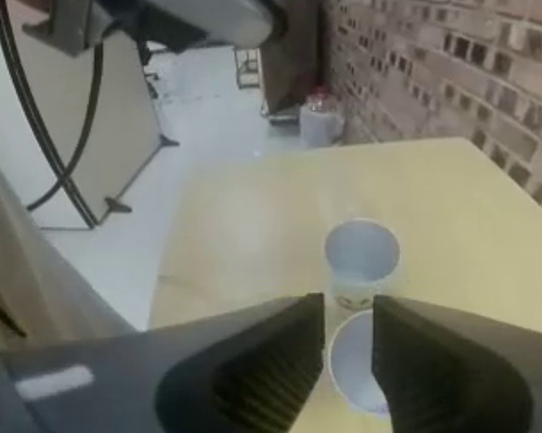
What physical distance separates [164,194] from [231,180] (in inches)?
51.24

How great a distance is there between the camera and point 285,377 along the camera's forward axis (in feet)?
0.31

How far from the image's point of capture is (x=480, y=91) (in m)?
0.41

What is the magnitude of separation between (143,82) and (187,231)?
1.81 metres

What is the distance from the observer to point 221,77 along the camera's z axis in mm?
3063

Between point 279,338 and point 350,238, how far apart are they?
198mm

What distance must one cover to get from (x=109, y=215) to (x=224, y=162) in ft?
4.55

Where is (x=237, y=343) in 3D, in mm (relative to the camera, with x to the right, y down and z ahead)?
(-10, 36, 76)

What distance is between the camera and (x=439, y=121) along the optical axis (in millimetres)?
582

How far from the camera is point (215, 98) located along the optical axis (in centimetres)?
259.4

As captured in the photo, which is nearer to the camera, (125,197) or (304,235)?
(304,235)

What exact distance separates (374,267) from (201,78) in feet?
11.37

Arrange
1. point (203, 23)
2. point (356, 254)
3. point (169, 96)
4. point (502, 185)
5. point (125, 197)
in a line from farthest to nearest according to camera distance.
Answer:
point (169, 96)
point (125, 197)
point (502, 185)
point (356, 254)
point (203, 23)

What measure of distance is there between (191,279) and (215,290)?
38mm

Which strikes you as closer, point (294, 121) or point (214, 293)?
point (214, 293)

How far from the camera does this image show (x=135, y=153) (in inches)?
70.37

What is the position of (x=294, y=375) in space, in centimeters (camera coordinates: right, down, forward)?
(0.6, 6.1, 9.9)

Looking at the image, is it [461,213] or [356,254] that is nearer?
[356,254]

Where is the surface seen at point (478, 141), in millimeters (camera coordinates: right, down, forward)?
(451, -156, 452)

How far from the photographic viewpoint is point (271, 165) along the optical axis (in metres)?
0.50

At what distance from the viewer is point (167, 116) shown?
2428mm

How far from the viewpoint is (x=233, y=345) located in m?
0.07

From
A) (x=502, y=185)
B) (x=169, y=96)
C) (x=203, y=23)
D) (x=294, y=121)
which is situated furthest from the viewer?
(x=169, y=96)
